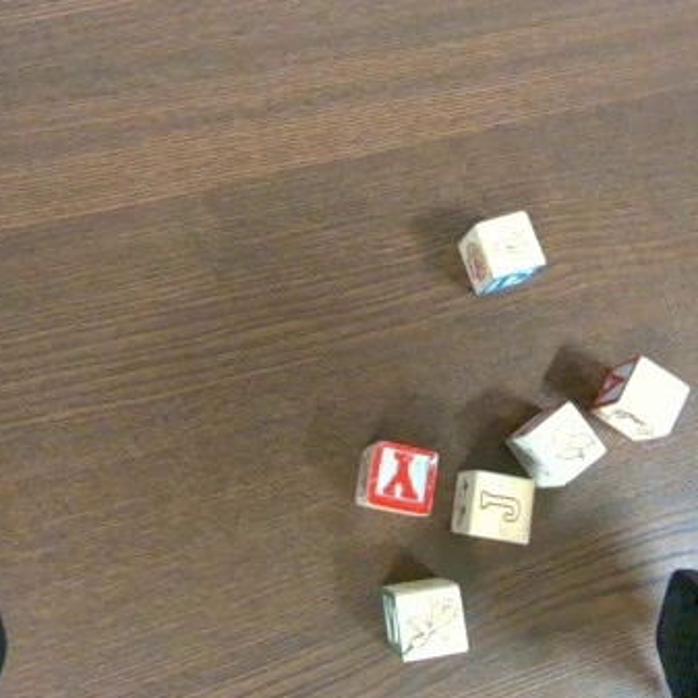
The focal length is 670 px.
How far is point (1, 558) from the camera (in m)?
0.31
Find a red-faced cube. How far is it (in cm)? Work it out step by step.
Location: (396, 485)
Endpoints: (361, 471), (433, 484)
Apparent size = √((433 - 361)² + (484 - 471)²) = 73 px
Real size ≈ 3.4 cm
Distance = focal length · real size / apparent size = 670 · 3.4 / 73 = 31.2 cm
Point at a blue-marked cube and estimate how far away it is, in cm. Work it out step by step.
Location: (502, 247)
Endpoints: (465, 265), (538, 240)
Apparent size = √((538 - 465)² + (265 - 240)²) = 77 px
Real size ≈ 3.9 cm
Distance = focal length · real size / apparent size = 670 · 3.9 / 77 = 33.9 cm
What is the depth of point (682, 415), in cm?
37.4
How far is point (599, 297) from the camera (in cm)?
38.2
